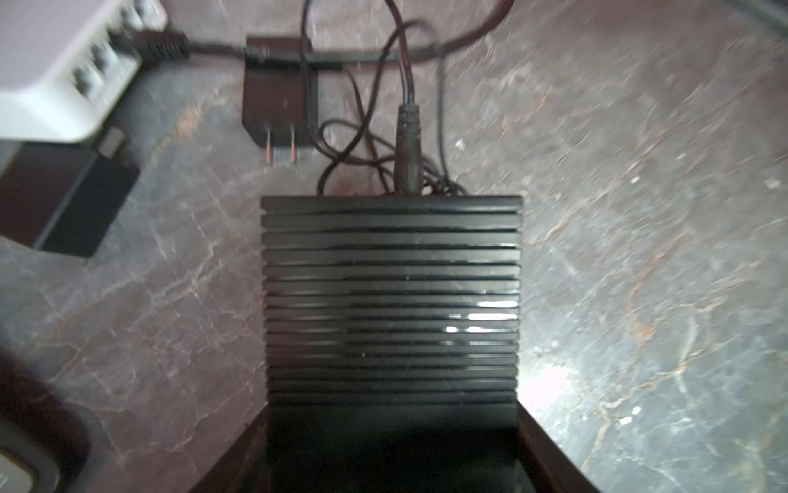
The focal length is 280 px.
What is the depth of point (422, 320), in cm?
6.9
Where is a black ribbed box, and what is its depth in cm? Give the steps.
Location: (390, 299)
Edge pixels: (265, 348), (518, 341)
Apparent span = sqrt((518 - 265)**2 + (348 - 341)**2) = 253 px
Physical span ~ 6.4 cm
Distance from the camera = focal length * physical span / apparent span = 280 * 6.4 / 253 = 7.1 cm
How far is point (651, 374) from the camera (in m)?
0.154
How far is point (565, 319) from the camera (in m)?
0.157
